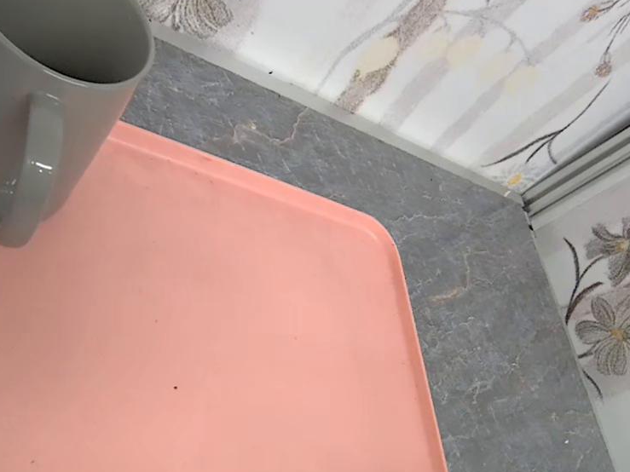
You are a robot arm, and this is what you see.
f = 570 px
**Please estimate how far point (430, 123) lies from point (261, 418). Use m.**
Looks like 0.454 metres.

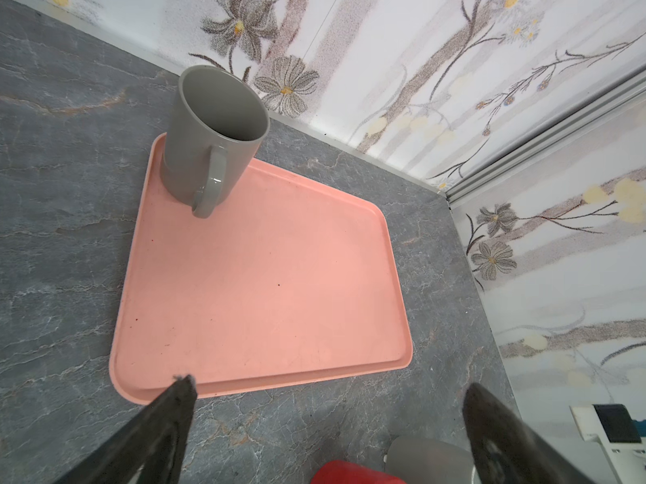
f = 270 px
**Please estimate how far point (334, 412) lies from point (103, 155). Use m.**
Looks like 0.361 metres.

